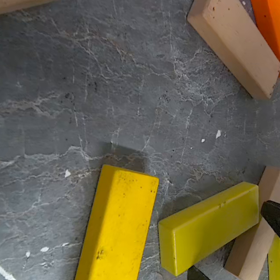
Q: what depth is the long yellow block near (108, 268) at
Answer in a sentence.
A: The long yellow block near (108, 268) is at a depth of 14.1 cm.
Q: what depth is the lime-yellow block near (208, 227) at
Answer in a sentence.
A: The lime-yellow block near (208, 227) is at a depth of 17.9 cm.
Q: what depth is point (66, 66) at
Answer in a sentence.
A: Point (66, 66) is at a depth of 13.6 cm.
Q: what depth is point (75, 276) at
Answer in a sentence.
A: Point (75, 276) is at a depth of 14.2 cm.
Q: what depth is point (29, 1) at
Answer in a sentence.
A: Point (29, 1) is at a depth of 11.3 cm.
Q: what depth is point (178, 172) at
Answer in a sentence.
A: Point (178, 172) is at a depth of 18.3 cm.
